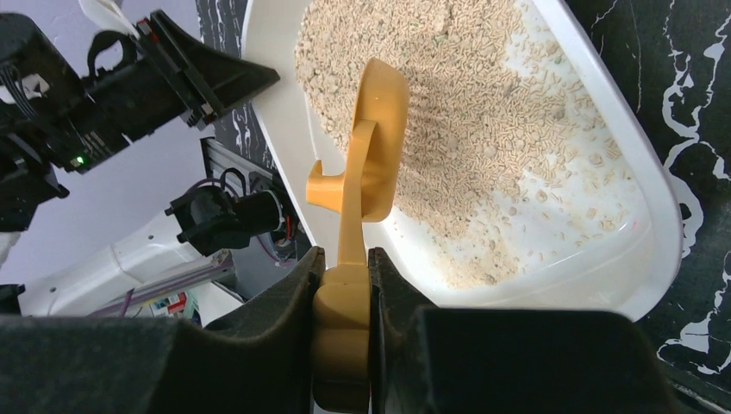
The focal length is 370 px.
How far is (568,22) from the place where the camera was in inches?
5.94

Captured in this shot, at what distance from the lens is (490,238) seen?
0.300 m

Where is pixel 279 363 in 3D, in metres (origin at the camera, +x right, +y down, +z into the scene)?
(-0.017, 0.031, 0.075)

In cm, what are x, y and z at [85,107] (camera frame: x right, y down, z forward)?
(-22.3, -8.2, 29.4)

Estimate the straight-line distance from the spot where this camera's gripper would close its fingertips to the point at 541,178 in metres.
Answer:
0.171

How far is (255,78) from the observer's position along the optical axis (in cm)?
37.7

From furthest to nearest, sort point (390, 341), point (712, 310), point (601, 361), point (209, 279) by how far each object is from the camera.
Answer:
1. point (209, 279)
2. point (712, 310)
3. point (390, 341)
4. point (601, 361)

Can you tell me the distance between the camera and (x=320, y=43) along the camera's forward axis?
1.279 ft

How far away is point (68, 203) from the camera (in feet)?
2.154

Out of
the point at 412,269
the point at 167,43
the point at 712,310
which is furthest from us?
the point at 412,269

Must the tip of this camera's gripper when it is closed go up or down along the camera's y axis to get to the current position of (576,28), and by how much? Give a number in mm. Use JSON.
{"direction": "up", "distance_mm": 91}

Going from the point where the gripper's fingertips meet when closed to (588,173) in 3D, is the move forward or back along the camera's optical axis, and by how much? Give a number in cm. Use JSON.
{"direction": "forward", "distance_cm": 8.3}

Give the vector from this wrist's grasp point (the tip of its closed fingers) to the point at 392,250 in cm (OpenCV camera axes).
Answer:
(3.6, 2.4, 24.7)

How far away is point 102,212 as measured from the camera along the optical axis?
27.41 inches

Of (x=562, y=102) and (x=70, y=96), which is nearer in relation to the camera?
(x=562, y=102)

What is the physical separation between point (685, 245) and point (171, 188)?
811mm

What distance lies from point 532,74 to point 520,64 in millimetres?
11

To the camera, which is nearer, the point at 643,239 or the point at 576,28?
the point at 576,28

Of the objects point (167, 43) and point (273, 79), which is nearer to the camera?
point (167, 43)

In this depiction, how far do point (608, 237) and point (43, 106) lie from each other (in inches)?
15.70

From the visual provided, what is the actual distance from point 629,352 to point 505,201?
26.4 centimetres

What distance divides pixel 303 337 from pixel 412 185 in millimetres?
265

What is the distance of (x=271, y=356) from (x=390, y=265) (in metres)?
0.058

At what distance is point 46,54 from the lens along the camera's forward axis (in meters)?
0.254

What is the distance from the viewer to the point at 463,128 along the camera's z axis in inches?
11.13

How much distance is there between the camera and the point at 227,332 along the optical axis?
0.219 ft

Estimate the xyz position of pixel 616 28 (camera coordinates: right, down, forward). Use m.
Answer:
(0.139, -0.102, 0.205)
